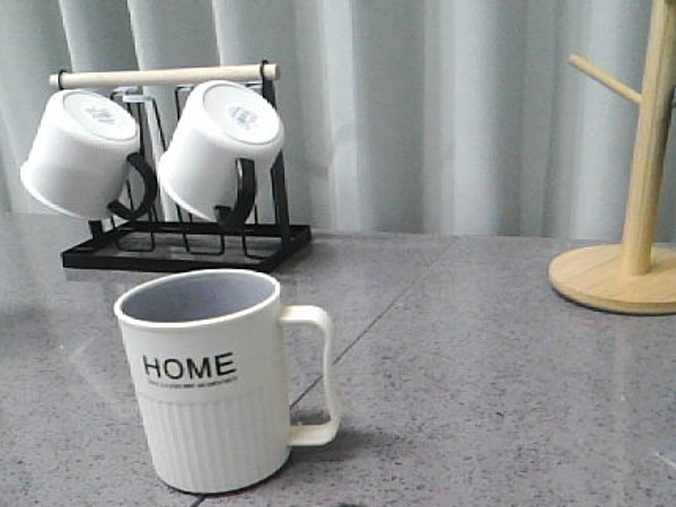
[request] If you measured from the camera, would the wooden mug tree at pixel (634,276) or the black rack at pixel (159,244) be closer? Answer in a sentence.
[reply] Looking at the wooden mug tree at pixel (634,276) and the black rack at pixel (159,244), the camera sits closer to the wooden mug tree.
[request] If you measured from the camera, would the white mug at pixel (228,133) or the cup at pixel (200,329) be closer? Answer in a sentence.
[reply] Looking at the white mug at pixel (228,133) and the cup at pixel (200,329), the camera sits closer to the cup.
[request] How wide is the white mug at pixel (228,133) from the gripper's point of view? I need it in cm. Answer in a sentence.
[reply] From the image, the width of the white mug at pixel (228,133) is estimated at 7.8 centimetres.
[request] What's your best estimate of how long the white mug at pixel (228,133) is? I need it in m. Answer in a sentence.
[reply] The longest visible dimension of the white mug at pixel (228,133) is 0.113 metres.
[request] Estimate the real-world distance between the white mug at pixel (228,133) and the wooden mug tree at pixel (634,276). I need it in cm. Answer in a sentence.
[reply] Measured in 3D, the distance from the white mug at pixel (228,133) to the wooden mug tree at pixel (634,276) is 33.9 centimetres.
